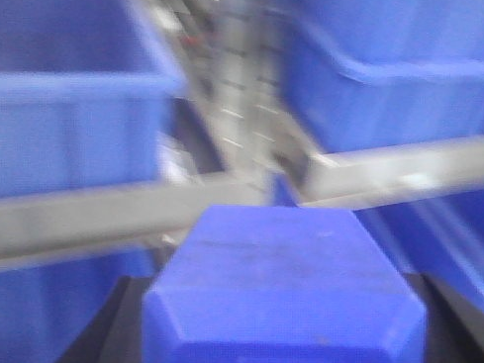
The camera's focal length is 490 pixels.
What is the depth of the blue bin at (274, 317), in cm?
7.5
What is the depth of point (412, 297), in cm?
8.0
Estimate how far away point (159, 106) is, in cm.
57.6
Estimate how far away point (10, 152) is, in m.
0.54
